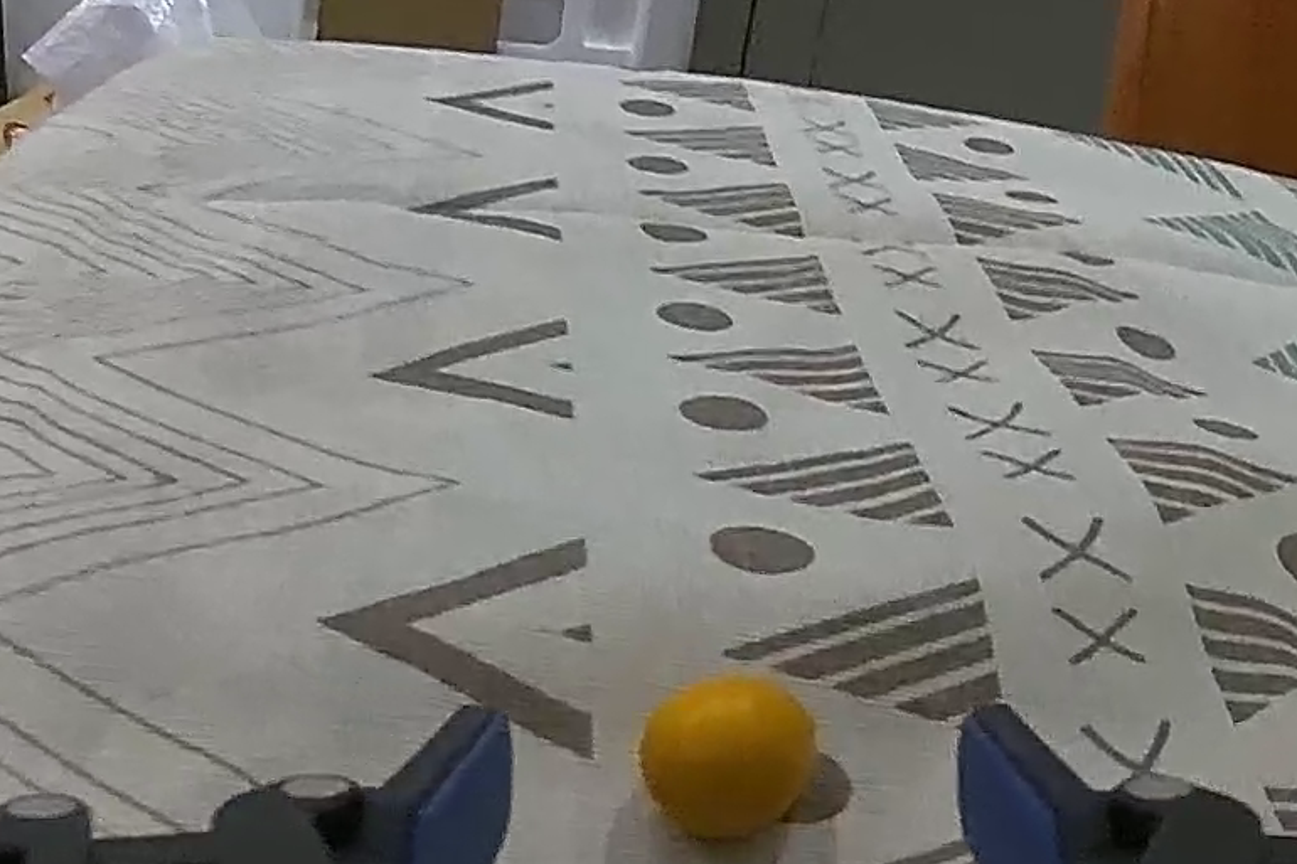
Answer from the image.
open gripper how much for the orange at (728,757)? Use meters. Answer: 0.027 meters
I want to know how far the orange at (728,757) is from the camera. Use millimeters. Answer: 175 millimeters
